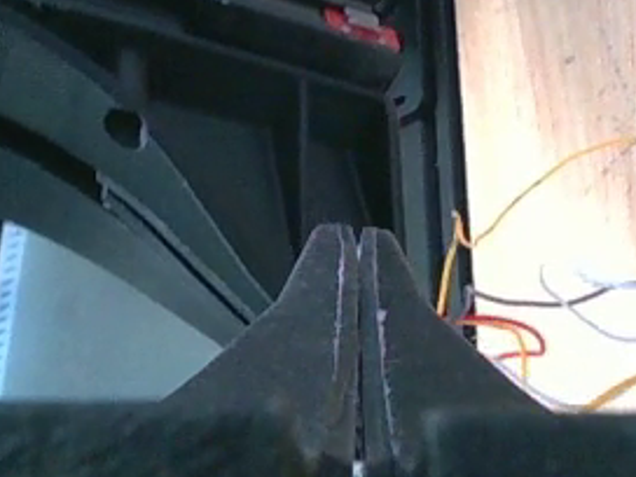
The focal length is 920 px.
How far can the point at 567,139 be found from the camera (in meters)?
0.424

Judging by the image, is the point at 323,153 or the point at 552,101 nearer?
the point at 323,153

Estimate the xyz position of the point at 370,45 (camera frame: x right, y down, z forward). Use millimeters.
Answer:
(12, -45, 210)

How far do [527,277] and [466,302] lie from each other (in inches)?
1.43

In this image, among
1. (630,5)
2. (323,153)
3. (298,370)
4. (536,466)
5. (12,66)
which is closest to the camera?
(536,466)

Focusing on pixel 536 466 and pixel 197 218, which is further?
pixel 197 218

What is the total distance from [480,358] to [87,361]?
0.633 metres

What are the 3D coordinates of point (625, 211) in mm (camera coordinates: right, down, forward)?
(134, -12, 393)

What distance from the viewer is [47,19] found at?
18.4 centimetres

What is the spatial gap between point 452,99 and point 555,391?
0.553 ft

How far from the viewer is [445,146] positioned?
48.1 cm

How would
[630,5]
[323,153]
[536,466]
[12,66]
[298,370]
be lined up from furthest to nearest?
[630,5] → [323,153] → [12,66] → [298,370] → [536,466]

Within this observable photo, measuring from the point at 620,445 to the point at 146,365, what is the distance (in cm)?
62.0

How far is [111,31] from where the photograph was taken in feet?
0.617

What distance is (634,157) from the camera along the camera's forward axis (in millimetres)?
395

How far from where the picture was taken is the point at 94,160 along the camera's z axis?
0.188 meters

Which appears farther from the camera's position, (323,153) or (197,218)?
(323,153)

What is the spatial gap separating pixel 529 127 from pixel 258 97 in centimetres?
26.7

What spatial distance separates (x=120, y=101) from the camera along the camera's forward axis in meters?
0.180

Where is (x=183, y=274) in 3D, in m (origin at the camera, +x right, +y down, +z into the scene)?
(-0.027, 0.007, 0.190)

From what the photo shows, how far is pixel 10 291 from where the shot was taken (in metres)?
0.818

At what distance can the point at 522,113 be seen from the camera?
449mm

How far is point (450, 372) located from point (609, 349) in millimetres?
318
